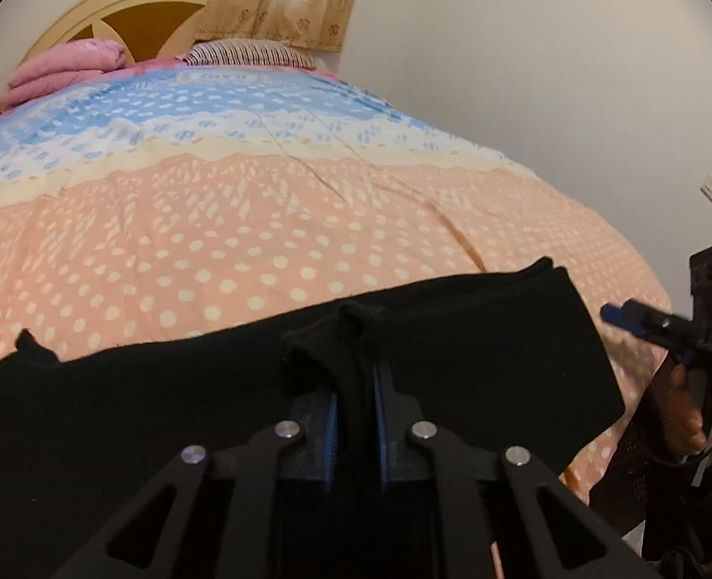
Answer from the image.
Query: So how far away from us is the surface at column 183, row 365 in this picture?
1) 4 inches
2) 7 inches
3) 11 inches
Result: 1)
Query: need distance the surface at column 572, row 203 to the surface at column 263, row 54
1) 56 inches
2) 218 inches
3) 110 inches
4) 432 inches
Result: 1)
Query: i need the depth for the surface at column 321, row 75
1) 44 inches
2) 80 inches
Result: 1)
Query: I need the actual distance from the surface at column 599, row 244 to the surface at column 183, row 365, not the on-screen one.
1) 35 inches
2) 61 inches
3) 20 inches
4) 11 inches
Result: 3)
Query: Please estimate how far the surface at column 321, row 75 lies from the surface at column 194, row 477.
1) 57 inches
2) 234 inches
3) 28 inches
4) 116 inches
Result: 1)
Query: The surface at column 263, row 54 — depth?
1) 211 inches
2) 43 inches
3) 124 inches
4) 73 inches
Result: 2)
